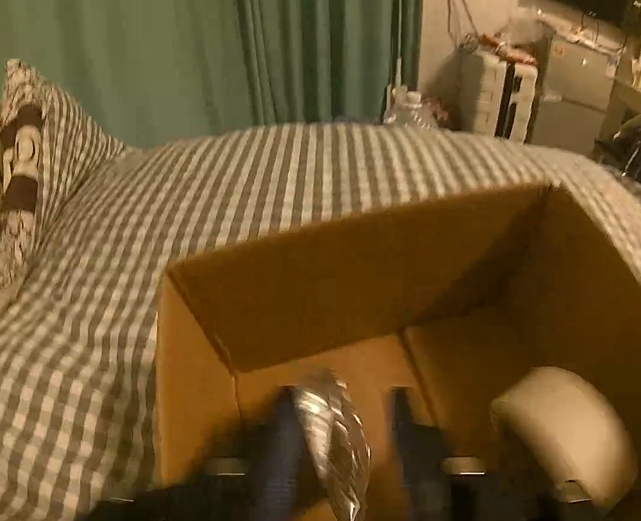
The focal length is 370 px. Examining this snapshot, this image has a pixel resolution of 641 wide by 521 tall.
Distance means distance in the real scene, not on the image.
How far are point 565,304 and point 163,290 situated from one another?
21.8 centimetres

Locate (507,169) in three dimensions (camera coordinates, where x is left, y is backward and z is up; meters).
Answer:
(-0.205, -0.365, 0.107)

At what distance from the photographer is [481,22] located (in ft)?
4.87

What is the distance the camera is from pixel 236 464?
0.08 m

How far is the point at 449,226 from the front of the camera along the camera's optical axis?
0.594 ft

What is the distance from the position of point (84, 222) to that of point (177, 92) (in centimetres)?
97.5

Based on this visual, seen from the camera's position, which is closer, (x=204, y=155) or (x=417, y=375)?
(x=417, y=375)

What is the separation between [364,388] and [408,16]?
77.93 inches

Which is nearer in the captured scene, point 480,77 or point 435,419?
point 435,419

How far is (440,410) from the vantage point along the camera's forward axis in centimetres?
19.9

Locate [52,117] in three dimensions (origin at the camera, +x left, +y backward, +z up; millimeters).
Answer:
(308, -317, 174)

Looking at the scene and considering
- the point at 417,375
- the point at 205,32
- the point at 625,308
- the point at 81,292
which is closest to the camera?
the point at 625,308

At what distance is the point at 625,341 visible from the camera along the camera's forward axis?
0.14 metres

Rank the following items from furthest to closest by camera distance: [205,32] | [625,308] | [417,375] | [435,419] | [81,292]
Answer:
[205,32] > [81,292] > [417,375] > [435,419] > [625,308]

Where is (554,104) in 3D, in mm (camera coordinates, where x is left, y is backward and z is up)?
(-1055, -1343, 765)

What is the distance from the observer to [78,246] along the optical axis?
0.33m

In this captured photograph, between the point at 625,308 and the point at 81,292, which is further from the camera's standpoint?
the point at 81,292

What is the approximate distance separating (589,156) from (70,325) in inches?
80.72

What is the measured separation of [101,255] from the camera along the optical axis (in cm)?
31.6

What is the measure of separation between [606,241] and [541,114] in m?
1.66

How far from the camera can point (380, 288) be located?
0.663 feet

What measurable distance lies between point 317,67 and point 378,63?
0.33 meters

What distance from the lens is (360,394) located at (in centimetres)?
21.3
